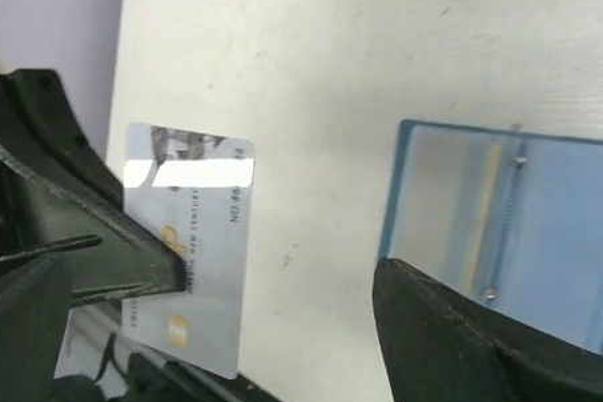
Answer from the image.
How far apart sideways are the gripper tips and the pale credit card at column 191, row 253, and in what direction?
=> Left: 1.1 centimeters
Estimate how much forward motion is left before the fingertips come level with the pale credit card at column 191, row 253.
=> 3.4 centimeters
